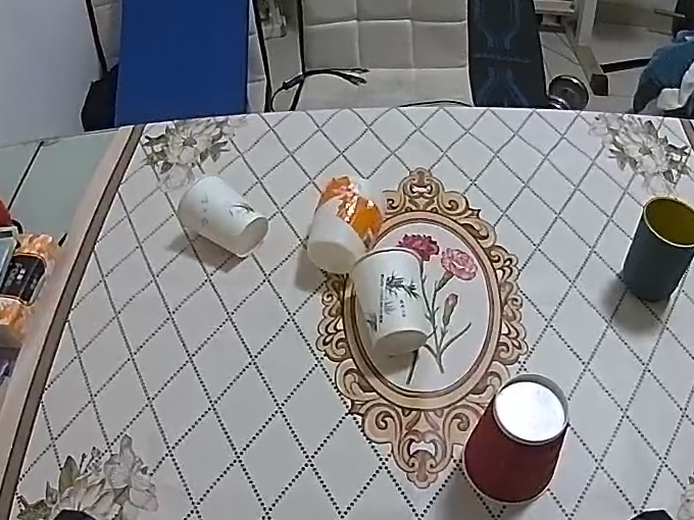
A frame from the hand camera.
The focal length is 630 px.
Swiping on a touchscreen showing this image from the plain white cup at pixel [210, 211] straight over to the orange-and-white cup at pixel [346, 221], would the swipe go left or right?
right

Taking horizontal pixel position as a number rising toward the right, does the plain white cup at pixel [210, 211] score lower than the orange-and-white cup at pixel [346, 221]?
yes

